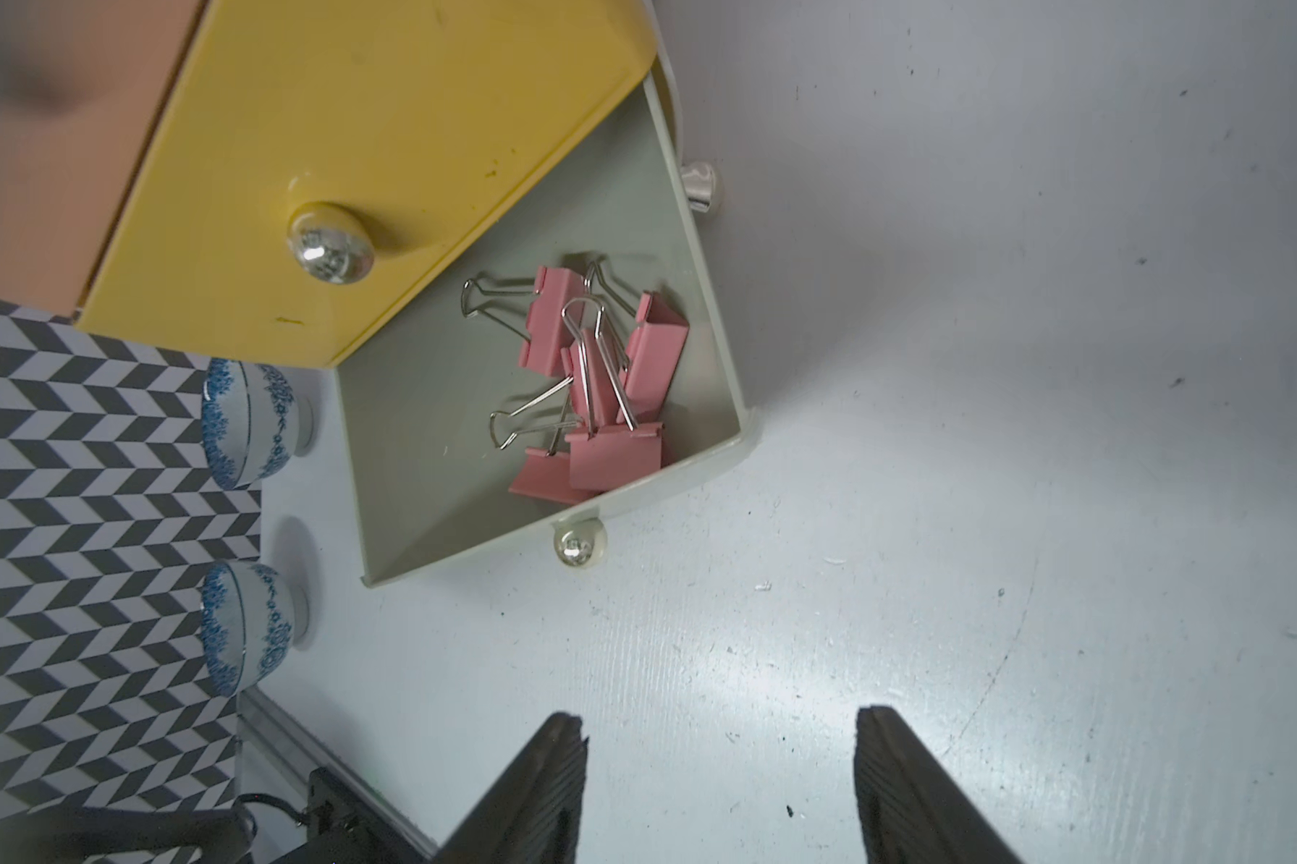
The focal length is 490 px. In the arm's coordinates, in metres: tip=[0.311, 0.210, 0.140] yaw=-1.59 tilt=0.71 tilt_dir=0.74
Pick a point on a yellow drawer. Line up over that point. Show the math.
Yellow drawer: at (379, 145)
Spot straight below the gripper: (841, 583)
Gap right in the image: about -0.098 m
Gap up in the image: about 0.131 m
Image right, in the arm's axes = (cos(yaw), sin(yaw)) = (cos(-1.59), sin(-1.59)) = (-0.019, -1.000)
Image up, in the arm's axes = (-sin(yaw), cos(yaw)) = (1.000, -0.019)
Move = gap right * image right + gap up * image up = -0.098 * (-0.019, -1.000) + 0.131 * (1.000, -0.019) = (0.133, 0.096) m
New position = tip + move = (0.311, 0.210) + (0.133, 0.096) = (0.444, 0.306) m
Distance to move = sqrt(0.133^2 + 0.096^2) = 0.164 m
Lined up to begin with (within 0.02 m)? 0.164 >= 0.02, so no
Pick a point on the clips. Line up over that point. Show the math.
Clips: at (603, 359)
Spot straight below the gripper: (841, 583)
Gap right in the image: about -0.099 m
Gap up in the image: about 0.091 m
Image right, in the arm's axes = (cos(yaw), sin(yaw)) = (cos(-1.59), sin(-1.59)) = (-0.019, -1.000)
Image up, in the arm's axes = (-sin(yaw), cos(yaw)) = (1.000, -0.019)
Move = gap right * image right + gap up * image up = -0.099 * (-0.019, -1.000) + 0.091 * (1.000, -0.019) = (0.093, 0.097) m
New position = tip + move = (0.311, 0.210) + (0.093, 0.097) = (0.404, 0.307) m
Distance to move = sqrt(0.093^2 + 0.097^2) = 0.134 m
Lined up to begin with (within 0.02 m)? 0.134 >= 0.02, so no
